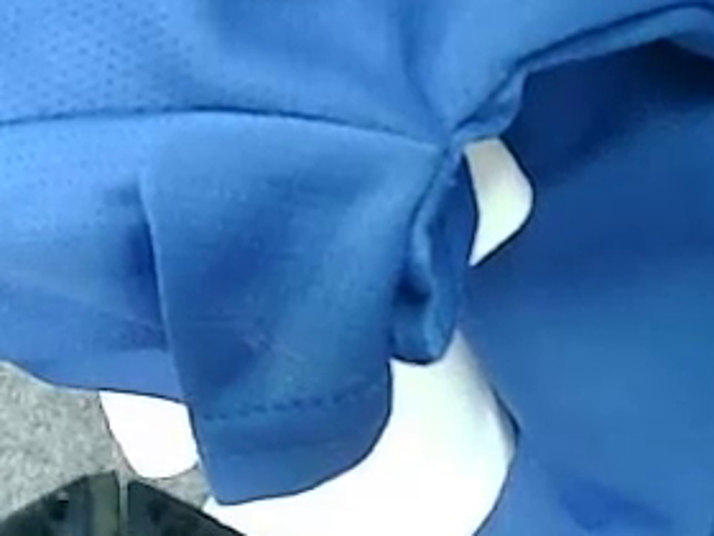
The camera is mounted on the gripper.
depth from camera for the blue shirt @ (16, 26)
Answer in centimetres. Reply in plain English.
The z-distance from the camera to the blue shirt @ (16, 26) is 11.9 centimeters.
For this image, determine the depth of the white scrap @ (396, 483). Answer in centimetres. Reply in plain English.
The estimated depth of the white scrap @ (396, 483) from the camera is 18.0 centimeters.
What's the length of the vector from the blue shirt @ (16, 26) to the white scrap @ (396, 483), in centimetres? Reply in plain English.
The estimated distance from the white scrap @ (396, 483) to the blue shirt @ (16, 26) is 9.5 centimeters.
Quick one: pixel (149, 279) or pixel (531, 134), which is farther out from the camera? Reply in plain English.
Of pixel (531, 134) and pixel (149, 279), the camera is farther from pixel (531, 134).
distance from camera to pixel (294, 208), in centimetres? Reply in plain English.
Along the camera's viewing axis, pixel (294, 208) is 12.1 centimeters out.
